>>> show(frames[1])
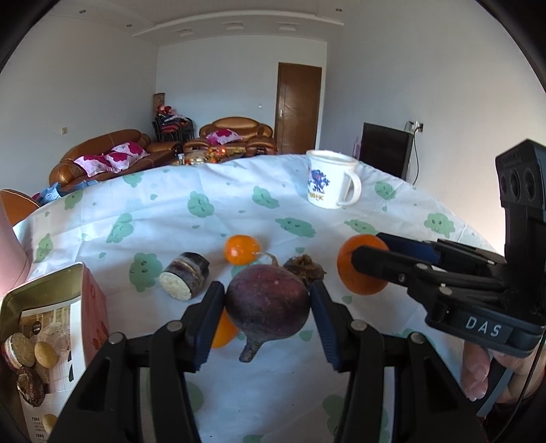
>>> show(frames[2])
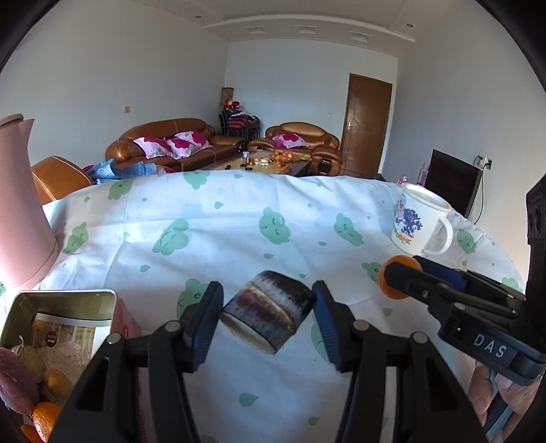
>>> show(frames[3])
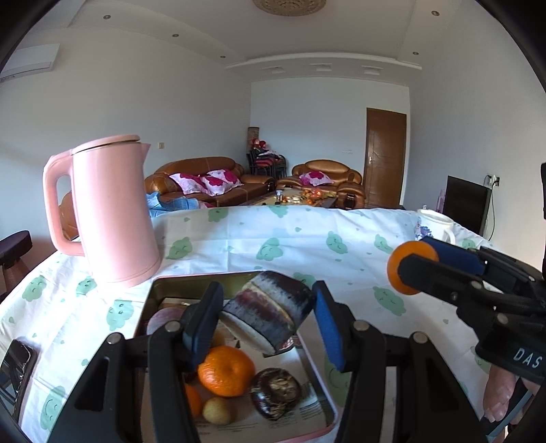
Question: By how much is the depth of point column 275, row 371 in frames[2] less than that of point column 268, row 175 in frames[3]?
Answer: 394.0 centimetres

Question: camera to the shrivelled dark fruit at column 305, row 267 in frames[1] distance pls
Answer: roughly 20.1 centimetres

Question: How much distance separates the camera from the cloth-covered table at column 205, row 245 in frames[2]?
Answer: roughly 25.8 centimetres

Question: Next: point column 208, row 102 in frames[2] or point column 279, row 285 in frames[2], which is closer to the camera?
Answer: point column 279, row 285 in frames[2]

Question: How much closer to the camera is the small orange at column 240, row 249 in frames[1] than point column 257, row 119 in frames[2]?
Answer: 351.9 centimetres

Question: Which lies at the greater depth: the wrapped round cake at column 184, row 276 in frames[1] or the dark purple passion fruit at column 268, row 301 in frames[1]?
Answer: the wrapped round cake

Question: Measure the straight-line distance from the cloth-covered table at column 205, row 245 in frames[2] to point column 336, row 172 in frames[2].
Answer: roughly 316.7 centimetres

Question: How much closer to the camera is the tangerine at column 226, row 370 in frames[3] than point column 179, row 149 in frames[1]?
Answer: 298.3 centimetres

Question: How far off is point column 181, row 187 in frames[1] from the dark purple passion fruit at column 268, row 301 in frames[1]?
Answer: roughly 31.6 centimetres

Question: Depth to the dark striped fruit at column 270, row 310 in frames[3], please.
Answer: roughly 9.0 centimetres

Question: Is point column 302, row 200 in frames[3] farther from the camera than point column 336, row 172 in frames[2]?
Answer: nope

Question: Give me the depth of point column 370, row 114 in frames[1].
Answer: roughly 186.3 centimetres

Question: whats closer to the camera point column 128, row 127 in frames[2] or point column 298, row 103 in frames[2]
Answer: point column 128, row 127 in frames[2]

